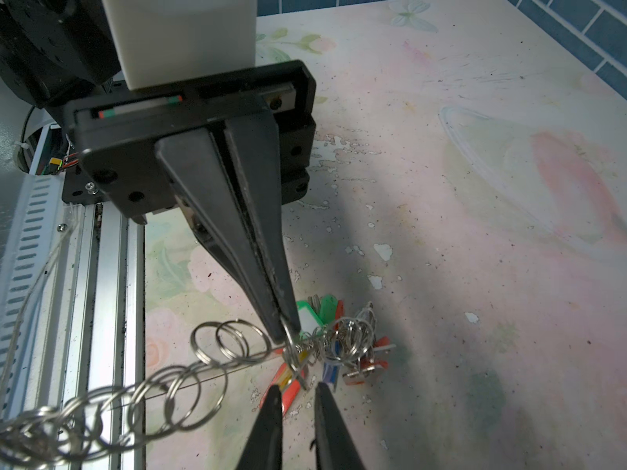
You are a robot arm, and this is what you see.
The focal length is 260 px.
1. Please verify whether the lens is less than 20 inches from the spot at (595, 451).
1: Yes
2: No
1
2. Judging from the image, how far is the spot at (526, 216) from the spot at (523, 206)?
0.5 inches
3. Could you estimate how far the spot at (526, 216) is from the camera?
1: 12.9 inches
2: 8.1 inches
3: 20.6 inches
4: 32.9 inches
1
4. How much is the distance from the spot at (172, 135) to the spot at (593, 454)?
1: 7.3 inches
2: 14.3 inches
2
